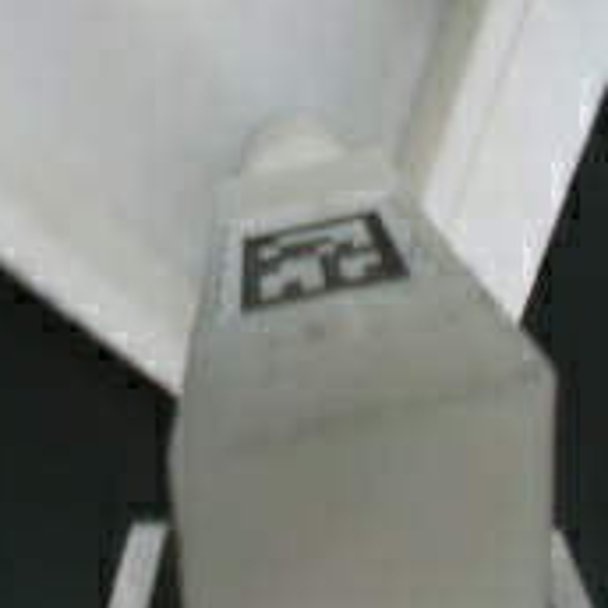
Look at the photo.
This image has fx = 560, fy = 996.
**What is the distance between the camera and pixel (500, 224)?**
~12.0 cm

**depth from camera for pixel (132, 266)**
~13.1 cm

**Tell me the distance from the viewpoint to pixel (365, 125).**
~14.1 cm

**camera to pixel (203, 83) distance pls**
~13.7 cm

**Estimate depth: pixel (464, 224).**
~12.0 cm

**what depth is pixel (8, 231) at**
~11.5 cm

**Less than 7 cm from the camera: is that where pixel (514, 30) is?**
no

